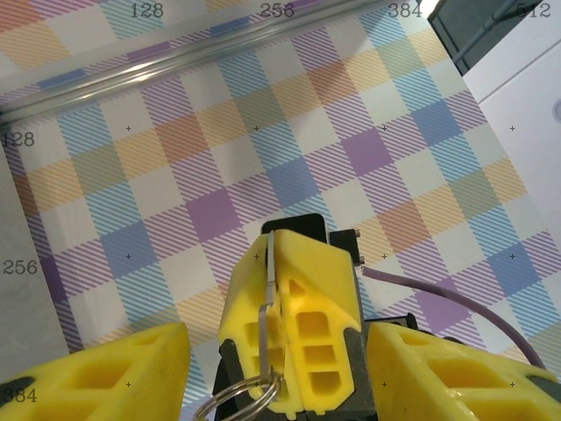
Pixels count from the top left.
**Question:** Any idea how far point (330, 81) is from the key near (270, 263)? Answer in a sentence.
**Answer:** The 3D distance between point (330, 81) and the key near (270, 263) comes to 73.8 cm.

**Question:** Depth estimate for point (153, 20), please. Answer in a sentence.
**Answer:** Point (153, 20) sits 62.6 cm from the camera.

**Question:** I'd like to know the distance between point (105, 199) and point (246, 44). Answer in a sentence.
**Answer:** The distance separating point (105, 199) and point (246, 44) is roughly 44.6 cm.

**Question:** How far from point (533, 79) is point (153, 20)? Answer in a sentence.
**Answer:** The 3D distance between point (153, 20) and point (533, 79) comes to 167.0 cm.

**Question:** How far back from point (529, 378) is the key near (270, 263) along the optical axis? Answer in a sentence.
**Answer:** Subtracting the depth of point (529, 378) from that of the key near (270, 263) gives 4.6 cm.

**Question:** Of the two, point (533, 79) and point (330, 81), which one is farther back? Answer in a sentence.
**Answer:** Looking at point (533, 79) and point (330, 81), the one further back is point (533, 79).

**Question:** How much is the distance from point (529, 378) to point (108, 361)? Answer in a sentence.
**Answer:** A straight line from point (529, 378) to point (108, 361) would be 8.2 cm long.

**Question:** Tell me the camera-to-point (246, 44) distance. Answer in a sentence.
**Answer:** Point (246, 44) is at a depth of 75.4 cm.

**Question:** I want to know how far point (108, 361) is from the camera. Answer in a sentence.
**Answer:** The camera sees point (108, 361) at a depth of 7.1 cm.

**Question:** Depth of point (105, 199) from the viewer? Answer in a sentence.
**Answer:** Measured from the camera, point (105, 199) is 67.7 cm away.

